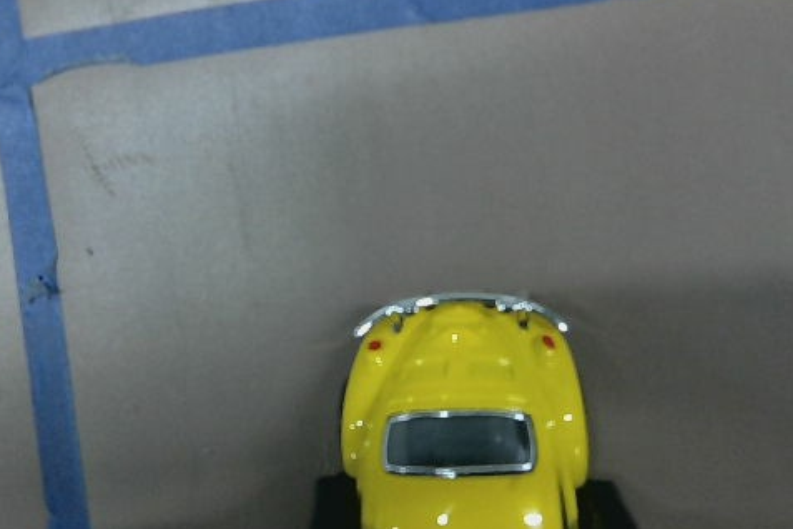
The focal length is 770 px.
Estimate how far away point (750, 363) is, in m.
0.152
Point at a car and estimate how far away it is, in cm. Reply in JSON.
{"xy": [464, 461], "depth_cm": 13.5}
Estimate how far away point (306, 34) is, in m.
0.161
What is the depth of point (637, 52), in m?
0.151
